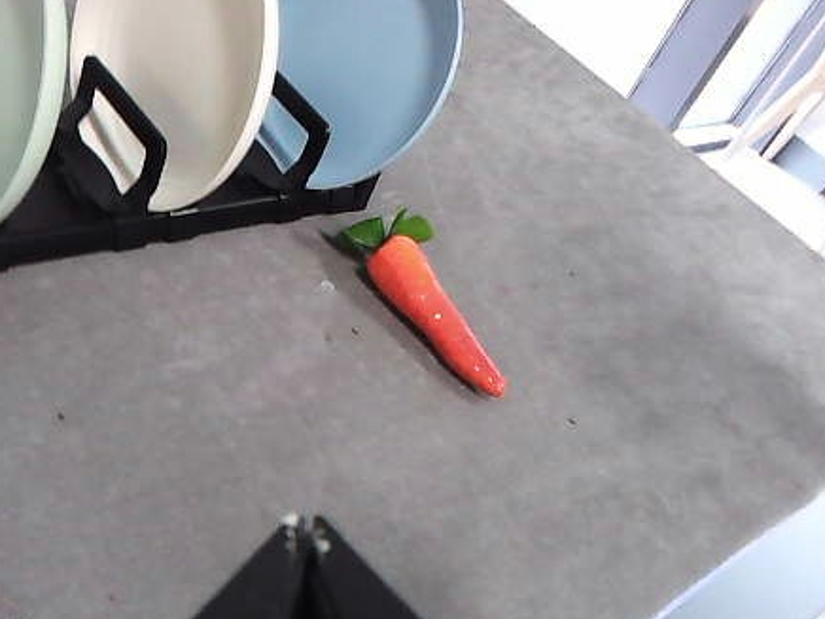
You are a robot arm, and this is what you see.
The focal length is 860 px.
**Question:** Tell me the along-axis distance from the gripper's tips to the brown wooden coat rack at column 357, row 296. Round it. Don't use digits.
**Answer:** not in the image

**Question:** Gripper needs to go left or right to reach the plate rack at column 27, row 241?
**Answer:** left

